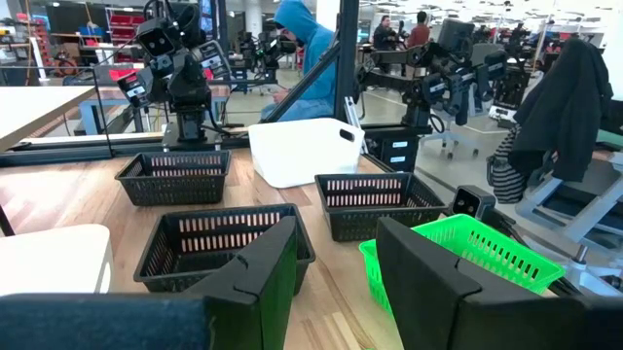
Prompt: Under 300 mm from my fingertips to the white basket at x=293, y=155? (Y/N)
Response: N

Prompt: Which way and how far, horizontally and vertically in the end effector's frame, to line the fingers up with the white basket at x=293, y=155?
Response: left 47 mm / down 95 mm

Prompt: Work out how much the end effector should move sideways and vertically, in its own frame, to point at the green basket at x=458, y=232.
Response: right 154 mm / down 127 mm

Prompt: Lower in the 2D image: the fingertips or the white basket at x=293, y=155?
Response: the fingertips

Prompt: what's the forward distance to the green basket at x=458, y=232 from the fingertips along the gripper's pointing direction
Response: 221 mm

